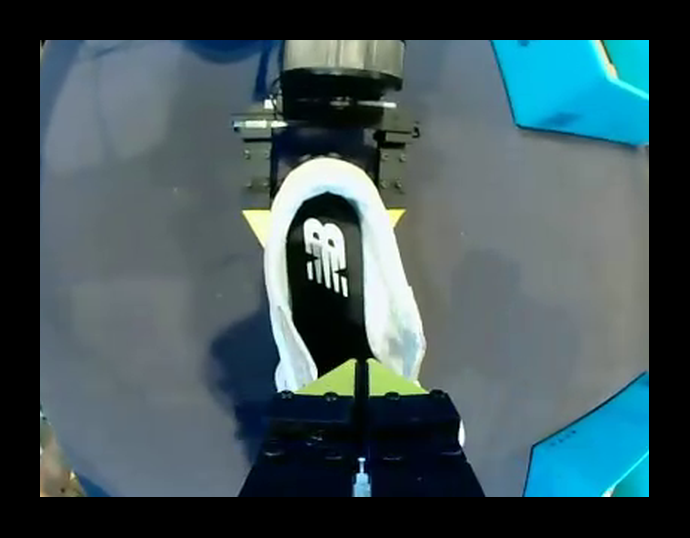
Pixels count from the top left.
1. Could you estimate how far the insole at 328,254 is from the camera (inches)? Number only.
9.2
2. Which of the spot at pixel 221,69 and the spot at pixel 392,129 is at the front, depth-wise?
spot at pixel 392,129
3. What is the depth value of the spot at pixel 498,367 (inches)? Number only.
11.9
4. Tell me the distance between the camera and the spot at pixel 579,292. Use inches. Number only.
12.3
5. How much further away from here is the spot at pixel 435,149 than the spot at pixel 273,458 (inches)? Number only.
8.5
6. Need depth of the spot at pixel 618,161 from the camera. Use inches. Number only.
12.5
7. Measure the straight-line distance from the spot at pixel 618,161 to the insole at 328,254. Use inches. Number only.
17.9
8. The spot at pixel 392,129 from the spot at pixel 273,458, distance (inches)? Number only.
8.0
